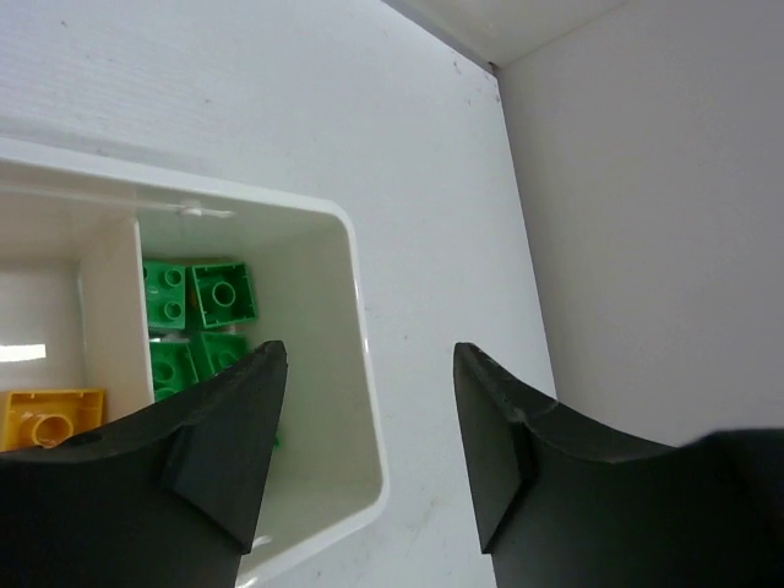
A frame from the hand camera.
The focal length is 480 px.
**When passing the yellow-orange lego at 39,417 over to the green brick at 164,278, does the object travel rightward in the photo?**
yes

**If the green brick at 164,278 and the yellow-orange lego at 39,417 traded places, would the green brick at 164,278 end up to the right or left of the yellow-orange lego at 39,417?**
left

